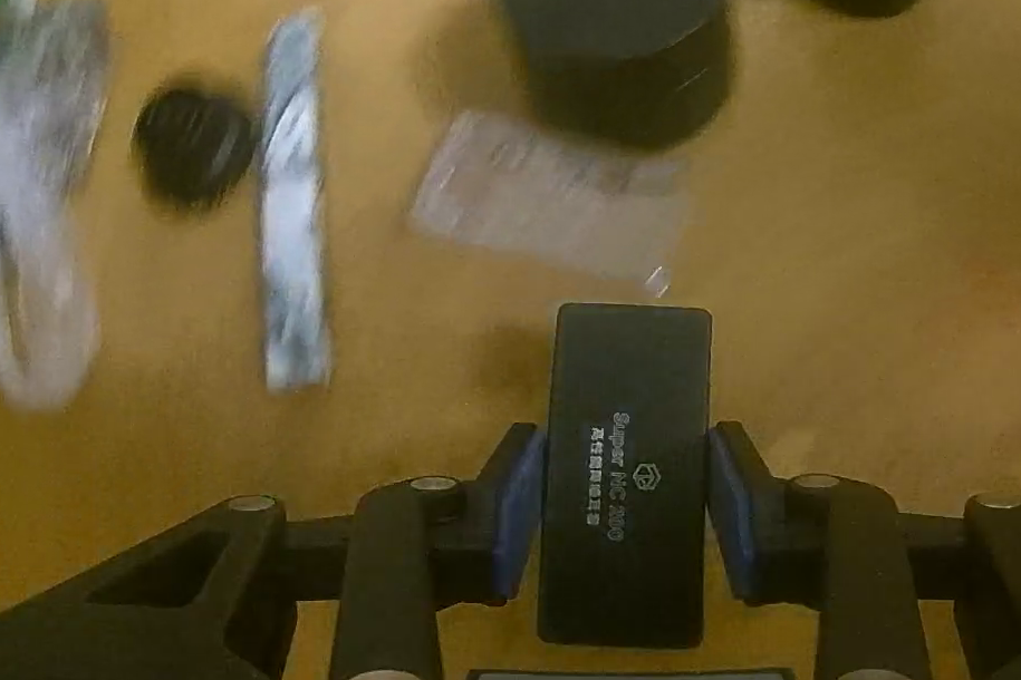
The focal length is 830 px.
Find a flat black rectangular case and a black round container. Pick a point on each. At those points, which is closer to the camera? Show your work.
Flat black rectangular case: pixel (631, 406), depth ≈ 15.2 cm
Black round container: pixel (614, 16), depth ≈ 18.5 cm
Comparison: 15.2 < 18.5
Answer: flat black rectangular case
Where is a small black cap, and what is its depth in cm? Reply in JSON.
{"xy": [195, 144], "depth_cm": 21.8}
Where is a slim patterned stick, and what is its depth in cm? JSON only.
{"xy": [296, 194], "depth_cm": 21.4}
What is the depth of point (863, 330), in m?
0.190
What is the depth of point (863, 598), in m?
0.074
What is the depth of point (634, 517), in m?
0.144
